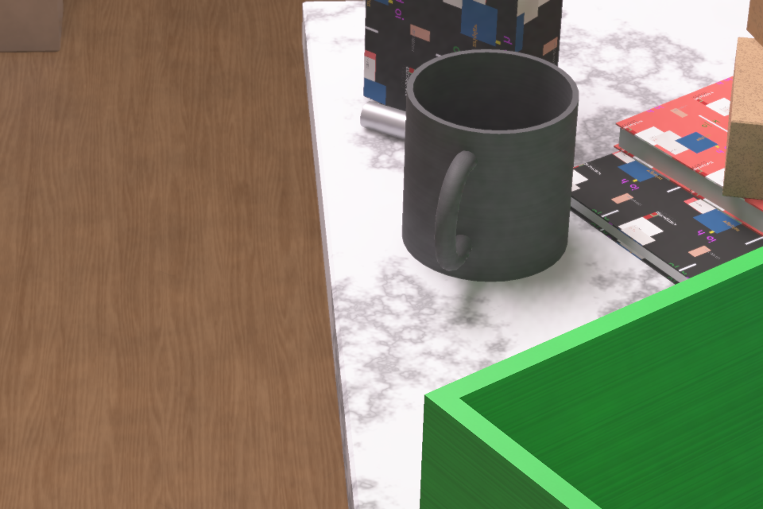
**Estimate how far the mug at (486, 176) lies from the spot at pixel (755, 116) in the physical scene. A rough figure will do.**
14 cm

**Give me the depth of the spot at pixel (474, 271). A rough figure will do.**
115 cm

**How much distance lies between the spot at pixel (602, 156) and the spot at pixel (721, 119), point to point? A rough figure will do.**
6 cm

